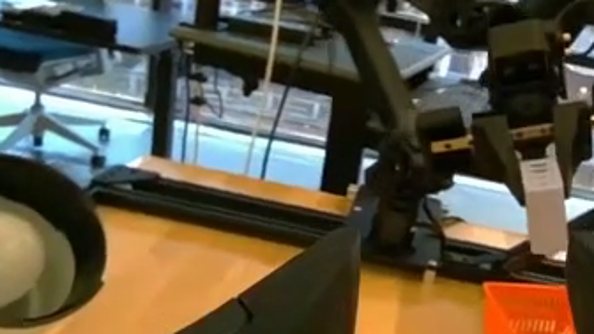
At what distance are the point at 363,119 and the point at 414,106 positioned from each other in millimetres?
386

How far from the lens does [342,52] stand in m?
1.173

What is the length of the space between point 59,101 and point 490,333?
130.26 inches

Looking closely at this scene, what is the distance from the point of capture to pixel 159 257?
658 millimetres

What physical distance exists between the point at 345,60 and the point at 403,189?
1.696ft

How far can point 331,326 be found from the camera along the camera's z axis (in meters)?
0.084

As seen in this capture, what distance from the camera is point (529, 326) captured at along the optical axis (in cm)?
57.6

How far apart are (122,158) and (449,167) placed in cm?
268.0

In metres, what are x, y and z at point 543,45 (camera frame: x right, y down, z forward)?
(0.190, -0.095, 0.416)

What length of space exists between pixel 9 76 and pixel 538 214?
2.690 meters

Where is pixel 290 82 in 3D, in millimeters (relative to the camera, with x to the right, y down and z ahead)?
(-8, -159, 1089)

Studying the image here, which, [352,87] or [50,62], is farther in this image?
[50,62]

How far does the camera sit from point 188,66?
4.021ft

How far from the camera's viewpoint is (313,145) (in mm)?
3120

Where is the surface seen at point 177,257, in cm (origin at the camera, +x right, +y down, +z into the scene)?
(-12.6, 9.8, 66.2)

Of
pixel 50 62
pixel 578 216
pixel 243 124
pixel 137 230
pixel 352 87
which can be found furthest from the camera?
pixel 243 124

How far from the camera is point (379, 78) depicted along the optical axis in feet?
2.266

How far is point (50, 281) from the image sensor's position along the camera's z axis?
1.282 feet

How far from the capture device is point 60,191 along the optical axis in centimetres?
40.6

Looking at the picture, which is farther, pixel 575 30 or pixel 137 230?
pixel 137 230

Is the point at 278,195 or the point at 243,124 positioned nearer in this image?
the point at 278,195

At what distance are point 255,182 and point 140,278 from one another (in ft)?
0.881

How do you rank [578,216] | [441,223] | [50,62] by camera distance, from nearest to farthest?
1. [578,216]
2. [441,223]
3. [50,62]
